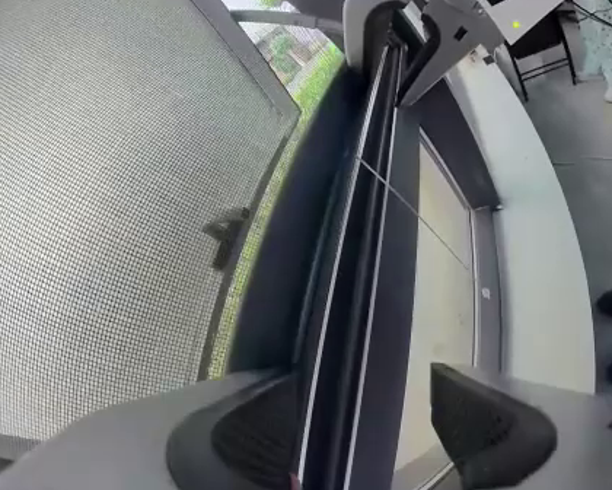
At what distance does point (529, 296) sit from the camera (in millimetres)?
458

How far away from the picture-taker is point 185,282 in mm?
374

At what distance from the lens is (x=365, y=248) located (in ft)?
0.531

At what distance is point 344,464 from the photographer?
0.335 feet

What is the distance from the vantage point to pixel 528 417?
0.98 inches

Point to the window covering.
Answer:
(93, 168)

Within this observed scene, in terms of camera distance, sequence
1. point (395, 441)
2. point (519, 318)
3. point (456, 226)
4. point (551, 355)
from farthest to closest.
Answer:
point (456, 226), point (519, 318), point (551, 355), point (395, 441)

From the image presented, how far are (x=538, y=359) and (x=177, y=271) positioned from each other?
93.7 centimetres

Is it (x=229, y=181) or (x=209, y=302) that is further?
(x=229, y=181)

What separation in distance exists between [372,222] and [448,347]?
777 millimetres

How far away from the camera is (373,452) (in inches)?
4.74

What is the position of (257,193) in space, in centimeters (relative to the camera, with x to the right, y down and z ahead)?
(-10.3, -10.7, 46.8)

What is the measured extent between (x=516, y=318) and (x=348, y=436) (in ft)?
2.418

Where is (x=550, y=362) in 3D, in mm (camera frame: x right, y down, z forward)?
(688, 346, 331)

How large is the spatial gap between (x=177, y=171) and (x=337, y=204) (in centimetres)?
36.4

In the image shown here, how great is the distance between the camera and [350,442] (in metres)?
0.111

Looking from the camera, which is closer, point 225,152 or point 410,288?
point 410,288

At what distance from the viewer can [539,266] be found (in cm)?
46.0
